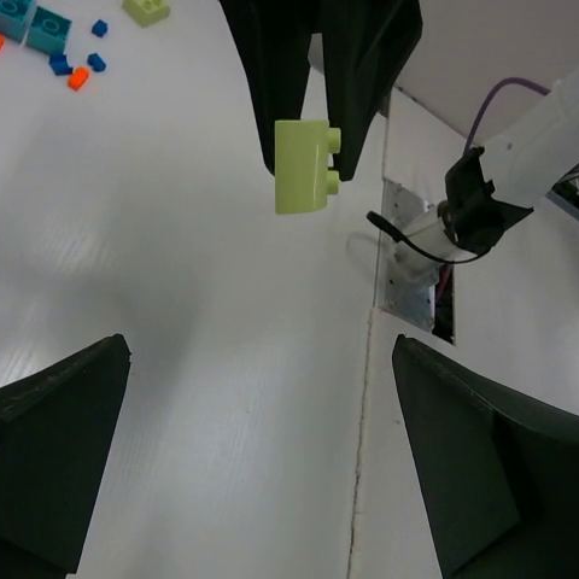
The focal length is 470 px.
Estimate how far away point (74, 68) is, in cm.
45.4
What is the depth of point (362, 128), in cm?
19.8
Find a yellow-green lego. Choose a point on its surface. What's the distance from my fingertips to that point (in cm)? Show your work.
Where the fingertips would meet: pixel (258, 349), depth ≈ 14.9 cm
Yellow-green lego: pixel (305, 144), depth ≈ 16.3 cm
Forward = object depth - fingertip depth = 16.3 - 14.9 = 1.4 cm
Right of the fingertips ≈ 1.6 cm
Down from the fingertips ≈ -6.9 cm
Distance = sqrt(forward^2 + right^2 + down^2) = sqrt(1.4^2 + 1.6^2 + (-6.9)^2) = 7.2 cm
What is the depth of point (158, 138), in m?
0.47
